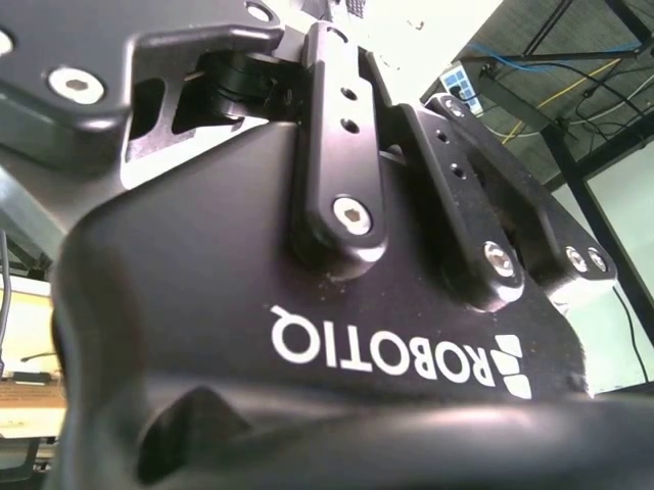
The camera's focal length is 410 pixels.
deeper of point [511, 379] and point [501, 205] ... point [501, 205]
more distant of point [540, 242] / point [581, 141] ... point [581, 141]
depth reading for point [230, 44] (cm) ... 10.7
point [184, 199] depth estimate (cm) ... 7.1
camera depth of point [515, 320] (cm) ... 8.9
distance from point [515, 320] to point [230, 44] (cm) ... 9.8
